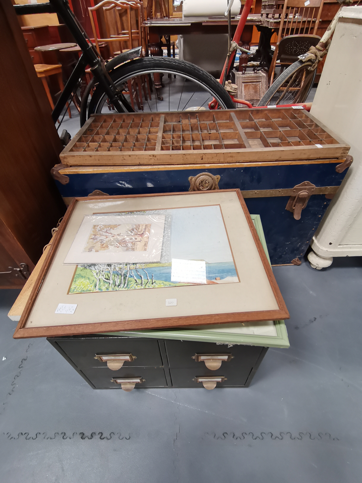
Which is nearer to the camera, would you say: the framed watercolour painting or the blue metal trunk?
the framed watercolour painting
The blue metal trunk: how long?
0.721 metres
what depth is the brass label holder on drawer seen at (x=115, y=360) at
0.626 metres
